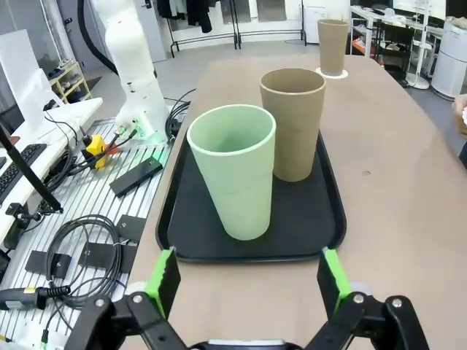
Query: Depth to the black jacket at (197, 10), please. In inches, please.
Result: 124.8 inches.
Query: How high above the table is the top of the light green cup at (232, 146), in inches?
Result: 6.4 inches.
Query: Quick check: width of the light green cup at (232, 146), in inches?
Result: 2.8 inches.
